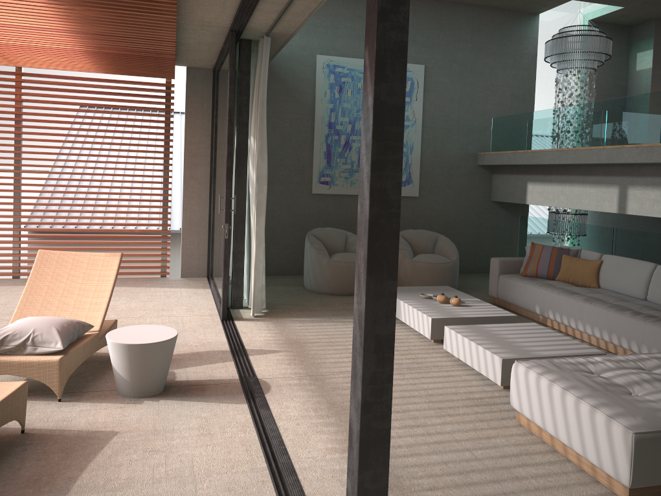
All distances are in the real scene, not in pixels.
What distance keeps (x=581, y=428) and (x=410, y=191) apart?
6119 millimetres

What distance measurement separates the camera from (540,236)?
8.92m

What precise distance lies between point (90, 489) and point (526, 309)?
4.99m

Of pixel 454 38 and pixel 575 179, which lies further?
pixel 454 38

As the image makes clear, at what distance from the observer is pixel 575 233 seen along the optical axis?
8.15 metres

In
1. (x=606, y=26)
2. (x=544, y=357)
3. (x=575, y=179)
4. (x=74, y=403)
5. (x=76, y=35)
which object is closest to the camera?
(x=74, y=403)

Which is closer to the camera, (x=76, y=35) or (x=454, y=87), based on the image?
(x=76, y=35)

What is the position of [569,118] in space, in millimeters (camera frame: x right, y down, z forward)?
(3109, -1687, 7332)

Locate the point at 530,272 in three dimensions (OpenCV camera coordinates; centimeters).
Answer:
(235, 28, 677)

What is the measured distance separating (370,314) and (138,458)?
5.90ft

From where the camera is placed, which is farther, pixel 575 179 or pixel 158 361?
pixel 575 179

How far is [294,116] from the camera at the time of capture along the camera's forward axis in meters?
8.29

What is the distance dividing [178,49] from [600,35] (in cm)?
640

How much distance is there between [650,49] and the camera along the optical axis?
9.25m

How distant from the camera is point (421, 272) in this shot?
7.49 meters

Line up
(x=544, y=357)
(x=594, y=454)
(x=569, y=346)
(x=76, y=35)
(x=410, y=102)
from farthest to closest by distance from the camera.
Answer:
(x=410, y=102)
(x=76, y=35)
(x=569, y=346)
(x=544, y=357)
(x=594, y=454)

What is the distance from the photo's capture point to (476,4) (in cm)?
878

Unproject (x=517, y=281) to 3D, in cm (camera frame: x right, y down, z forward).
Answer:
(215, 38, 662)

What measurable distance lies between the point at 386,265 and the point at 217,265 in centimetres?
491

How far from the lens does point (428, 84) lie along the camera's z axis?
878cm

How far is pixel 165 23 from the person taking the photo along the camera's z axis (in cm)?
482

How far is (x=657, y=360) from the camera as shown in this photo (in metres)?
3.74

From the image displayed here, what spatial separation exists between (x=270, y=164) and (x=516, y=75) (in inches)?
170
